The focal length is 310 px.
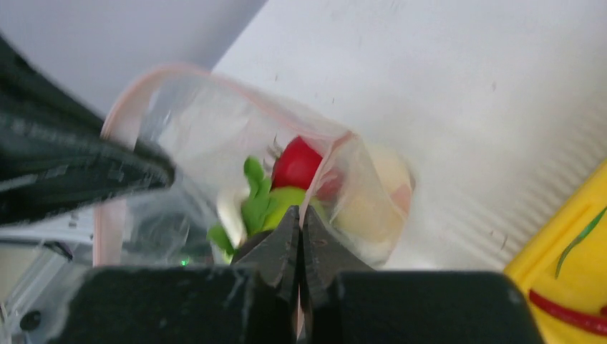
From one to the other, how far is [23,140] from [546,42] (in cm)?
57.3

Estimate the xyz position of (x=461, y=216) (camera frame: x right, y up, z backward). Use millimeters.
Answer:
(210, -55, -399)

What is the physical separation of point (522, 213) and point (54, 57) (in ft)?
2.50

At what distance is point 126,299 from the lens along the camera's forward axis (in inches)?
1.22

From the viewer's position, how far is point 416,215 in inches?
16.69

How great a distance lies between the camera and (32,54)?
51.2 cm

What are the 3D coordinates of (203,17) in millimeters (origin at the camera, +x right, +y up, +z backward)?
(-214, 345, -671)

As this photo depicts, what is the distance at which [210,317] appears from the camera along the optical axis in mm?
30

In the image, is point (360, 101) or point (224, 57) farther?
point (224, 57)

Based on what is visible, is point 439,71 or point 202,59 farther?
point 202,59

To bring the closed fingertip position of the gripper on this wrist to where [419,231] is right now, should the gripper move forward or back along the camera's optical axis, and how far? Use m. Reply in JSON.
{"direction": "forward", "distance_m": 0.266}

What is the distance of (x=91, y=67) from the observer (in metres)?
0.58

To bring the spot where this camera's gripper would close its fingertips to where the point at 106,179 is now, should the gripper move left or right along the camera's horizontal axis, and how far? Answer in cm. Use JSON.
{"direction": "left", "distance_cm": 9.4}

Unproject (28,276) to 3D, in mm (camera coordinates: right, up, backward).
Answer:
(-638, -240, -718)

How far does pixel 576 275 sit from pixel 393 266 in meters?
0.20

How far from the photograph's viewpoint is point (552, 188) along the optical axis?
36.8 cm

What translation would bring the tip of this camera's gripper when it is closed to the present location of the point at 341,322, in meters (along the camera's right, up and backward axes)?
(0.006, 0.002, 0.118)

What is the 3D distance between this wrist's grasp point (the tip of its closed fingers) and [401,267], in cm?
31.3

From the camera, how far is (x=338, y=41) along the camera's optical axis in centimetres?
57.2

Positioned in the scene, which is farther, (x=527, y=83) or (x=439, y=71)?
(x=439, y=71)

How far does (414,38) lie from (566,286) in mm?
407

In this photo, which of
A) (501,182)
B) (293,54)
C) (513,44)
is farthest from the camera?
(293,54)

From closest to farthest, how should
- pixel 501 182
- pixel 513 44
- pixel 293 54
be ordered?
pixel 501 182 → pixel 513 44 → pixel 293 54

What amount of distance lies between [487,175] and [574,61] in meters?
0.19

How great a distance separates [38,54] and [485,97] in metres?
0.72

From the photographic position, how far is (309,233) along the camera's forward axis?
4.08 inches

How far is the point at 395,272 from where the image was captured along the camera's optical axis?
0.03 metres
